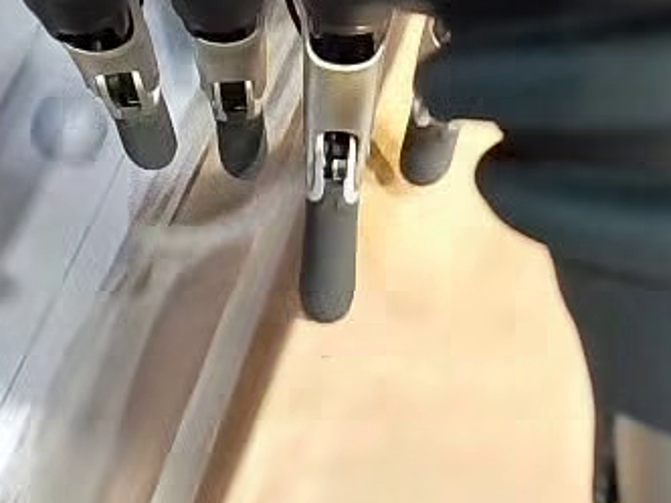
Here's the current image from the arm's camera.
Distance of pixel x=562, y=227 from the lens? Roughly is fine.
Answer: That's 7cm.
Identify whichever of pixel x=251, y=23 and pixel x=577, y=283 lies farther from the camera.
Answer: The farther one is pixel x=251, y=23.
How far does the camera sit from pixel x=577, y=215? Roughly is fine.
Answer: 6cm, roughly.
Which is nearer to us in this shot, pixel x=526, y=229 or pixel x=225, y=122?
Answer: Looks like pixel x=526, y=229.
